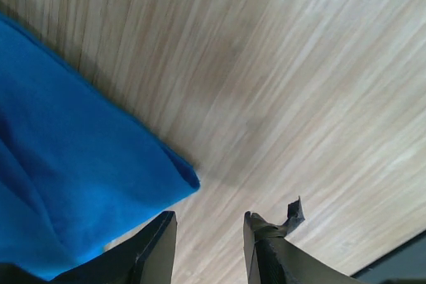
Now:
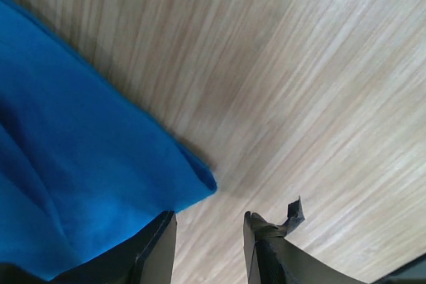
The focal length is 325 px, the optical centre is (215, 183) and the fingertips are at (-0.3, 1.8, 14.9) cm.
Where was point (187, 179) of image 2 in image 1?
[171, 178]
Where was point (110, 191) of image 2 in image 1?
[99, 190]
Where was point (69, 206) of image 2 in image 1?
[59, 205]
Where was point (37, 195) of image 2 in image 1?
[28, 196]
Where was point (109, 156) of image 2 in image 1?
[96, 156]
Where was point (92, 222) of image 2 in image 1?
[81, 220]
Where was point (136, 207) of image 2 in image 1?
[123, 205]
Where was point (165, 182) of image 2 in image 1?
[150, 180]
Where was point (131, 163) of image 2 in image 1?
[117, 162]
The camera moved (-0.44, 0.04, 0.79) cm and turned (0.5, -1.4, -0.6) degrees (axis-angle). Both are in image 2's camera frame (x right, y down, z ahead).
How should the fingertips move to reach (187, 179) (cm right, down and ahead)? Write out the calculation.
In image 1: (171, 178)
Lens distortion: small
With the camera's turn undone = (171, 178) rotated by (-0.5, 1.4, 0.6) degrees = (179, 180)
Shift in x = 179 − 187 = -8 px, too small to triangulate
Estimated depth ≈ 14.4 cm
Right of the camera = (x − centre x) × depth / focal length = (187 − 215) × 14.4 / 325 = -1.2 cm
Down from the camera = (y − centre y) × depth / focal length = (179 − 183) × 14.4 / 325 = -0.2 cm
From the fingertips = (right, down, depth) − fingertips = (-1.2, -0.2, 14.4) − (-0.3, 1.8, 14.9) = (-0.9, -2.0, -0.5) cm
Between the fingers? maybe
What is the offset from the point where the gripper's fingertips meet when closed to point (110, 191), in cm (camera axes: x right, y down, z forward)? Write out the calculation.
In image 1: (99, 190)
Lens distortion: small
With the camera's turn undone = (99, 190) rotated by (-0.5, 1.4, 0.6) degrees = (108, 192)
Shift in x = 108 − 110 = -2 px, too small to triangulate
Estimated depth ≈ 14.9 cm
Right of the camera = (x − centre x) × depth / focal length = (110 − 215) × 14.9 / 325 = -4.8 cm
Down from the camera = (y − centre y) × depth / focal length = (191 − 183) × 14.9 / 325 = 0.4 cm
From the fingertips = (right, down, depth) − fingertips = (-4.8, 0.4, 14.9) − (-0.3, 1.8, 14.9) = (-4.5, -1.4, 0.0) cm
Between the fingers? maybe
